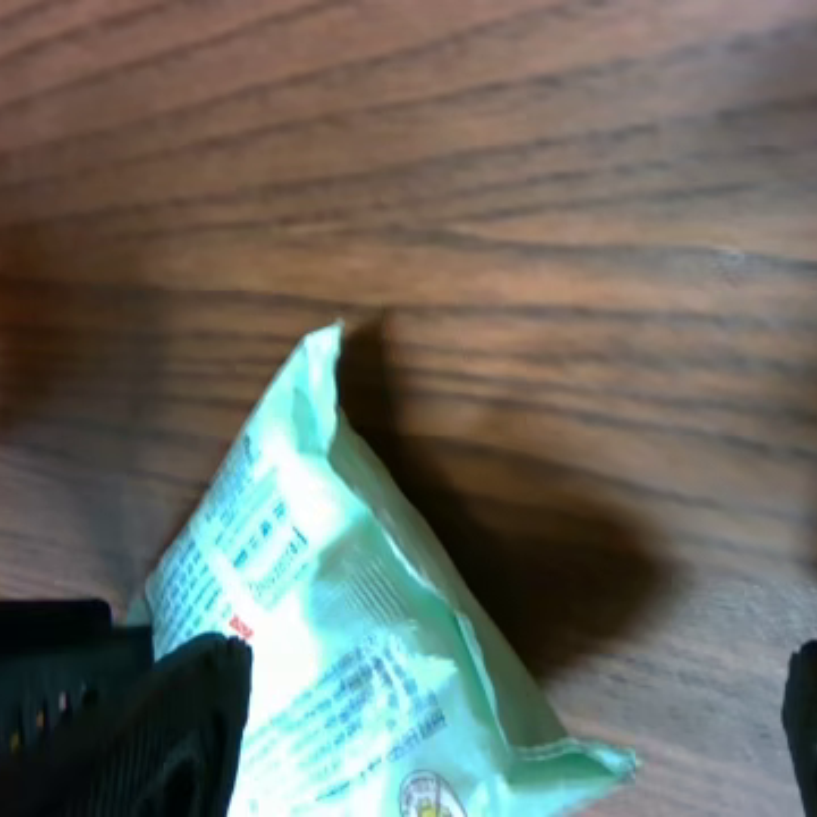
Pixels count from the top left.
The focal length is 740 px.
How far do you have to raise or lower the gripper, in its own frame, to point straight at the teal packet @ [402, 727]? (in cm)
2.4 down
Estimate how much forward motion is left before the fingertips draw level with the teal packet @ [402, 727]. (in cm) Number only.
1.3
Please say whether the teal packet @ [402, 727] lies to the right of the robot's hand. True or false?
false
